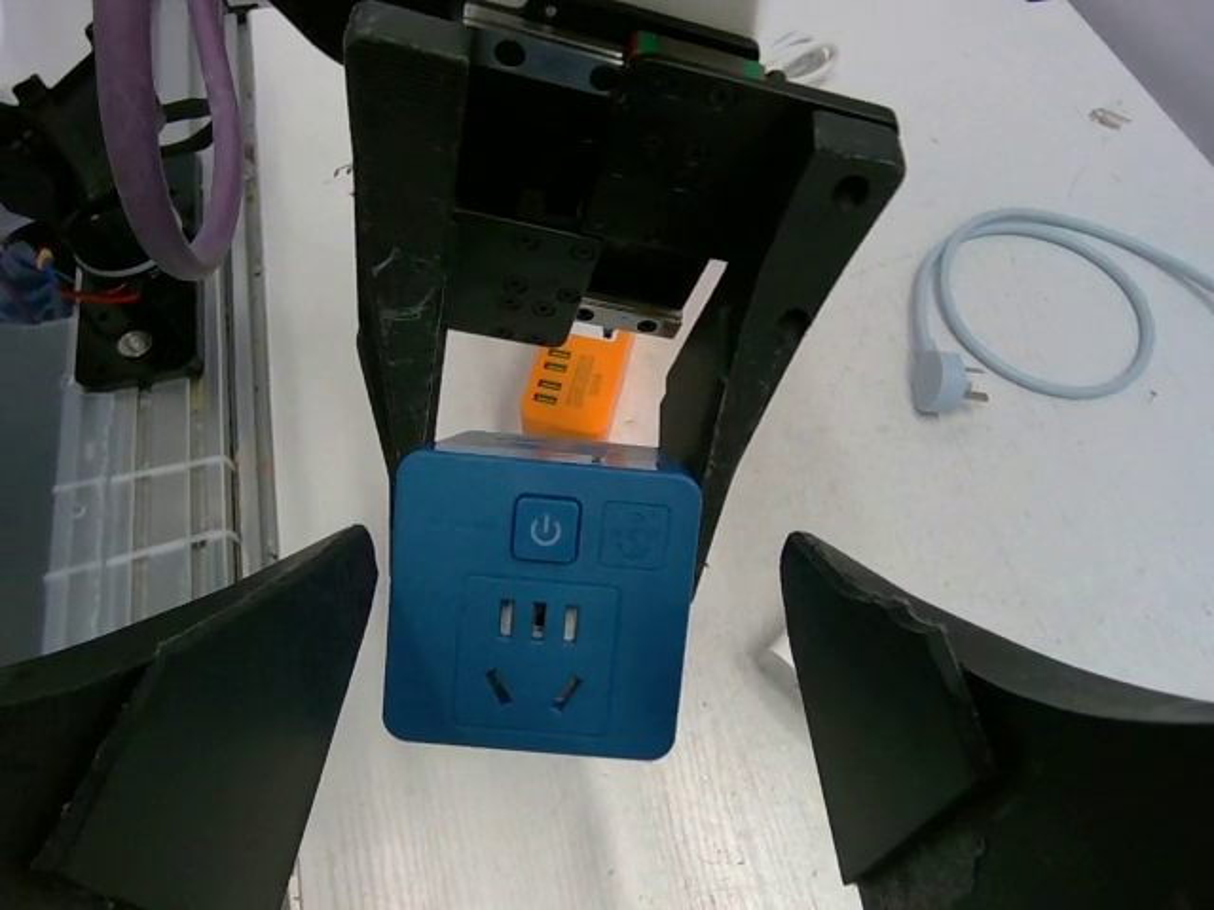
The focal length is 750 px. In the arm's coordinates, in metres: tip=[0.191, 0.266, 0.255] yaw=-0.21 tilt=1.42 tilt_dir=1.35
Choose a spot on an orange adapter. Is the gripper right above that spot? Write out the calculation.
Orange adapter: pixel (579, 383)
Spot straight below the gripper: (576, 548)
Offset right in the picture ≈ 0.001 m
Offset up in the picture ≈ 0.186 m
Picture right, in the arm's axes = (cos(yaw), sin(yaw)) = (cos(-0.21), sin(-0.21)) = (0.978, -0.208)
Picture up, in the arm's axes = (-sin(yaw), cos(yaw)) = (0.208, 0.978)
Move = offset right * picture right + offset up * picture up = 0.001 * (0.978, -0.208) + 0.186 * (0.208, 0.978) = (0.040, 0.182) m
Target = tip + move = (0.191, 0.266) + (0.040, 0.182) = (0.231, 0.448) m
Length of the move = sqrt(0.040^2 + 0.182^2) = 0.186 m
Lined up (within 0.02 m)? 0.186 >= 0.02, so no
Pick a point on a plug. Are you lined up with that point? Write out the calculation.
Plug: pixel (943, 383)
Spot straight below the gripper: (576, 548)
Offset right in the picture ≈ 0.208 m
Offset up in the picture ≈ 0.194 m
Picture right, in the arm's axes = (cos(yaw), sin(yaw)) = (cos(-0.21), sin(-0.21)) = (0.978, -0.208)
Picture up, in the arm's axes = (-sin(yaw), cos(yaw)) = (0.208, 0.978)
Move = offset right * picture right + offset up * picture up = 0.208 * (0.978, -0.208) + 0.194 * (0.208, 0.978) = (0.244, 0.146) m
Target = tip + move = (0.191, 0.266) + (0.244, 0.146) = (0.435, 0.412) m
Length of the move = sqrt(0.244^2 + 0.146^2) = 0.284 m
Lined up (within 0.02 m)? 0.284 >= 0.02, so no
